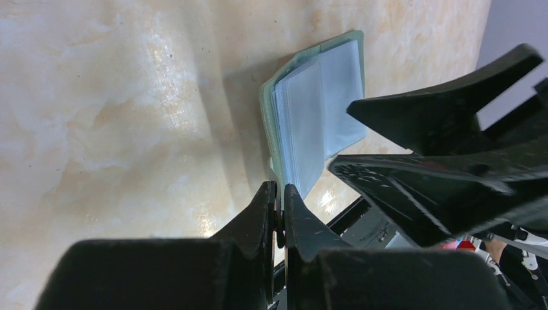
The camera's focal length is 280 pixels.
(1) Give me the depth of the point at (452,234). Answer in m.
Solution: 0.156 m, roughly.
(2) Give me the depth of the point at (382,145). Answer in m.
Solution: 0.358 m, roughly.
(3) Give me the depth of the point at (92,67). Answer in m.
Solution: 0.122 m, roughly.
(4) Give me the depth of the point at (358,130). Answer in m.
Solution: 0.288 m, roughly.
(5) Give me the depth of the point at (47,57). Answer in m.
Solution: 0.111 m, roughly.
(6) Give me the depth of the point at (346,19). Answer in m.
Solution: 0.236 m, roughly.
